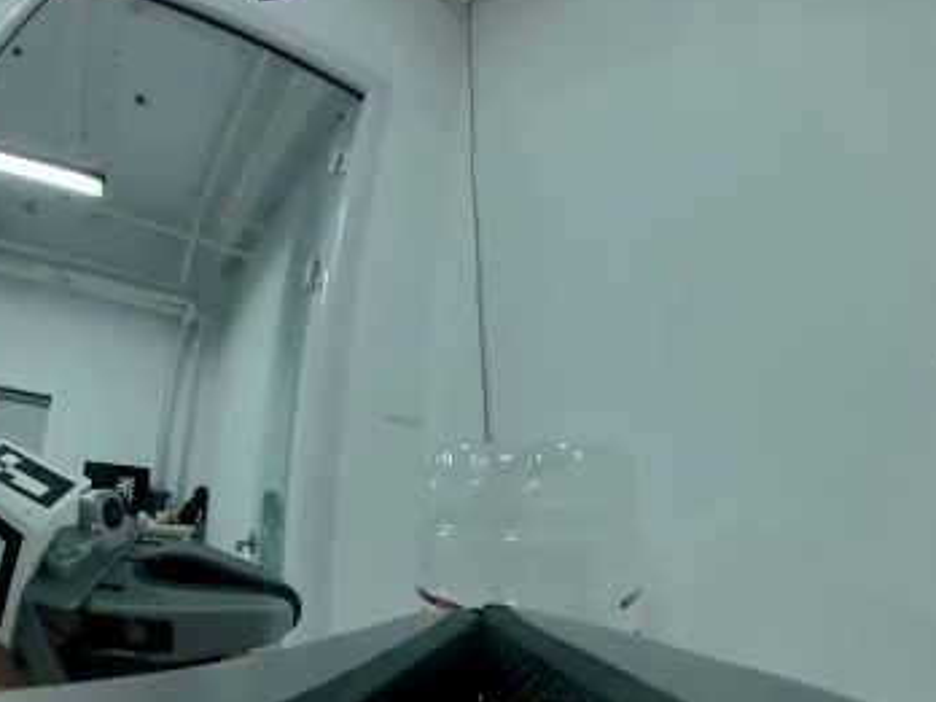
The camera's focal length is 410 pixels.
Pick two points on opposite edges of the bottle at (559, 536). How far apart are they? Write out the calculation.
True size ~ 21.9 cm
Opposite edges: (420, 536), (641, 536)
Size in pixels = 641 - 420 = 221 px
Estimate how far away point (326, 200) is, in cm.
98.0
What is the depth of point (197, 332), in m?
3.643
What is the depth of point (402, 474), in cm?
92.3
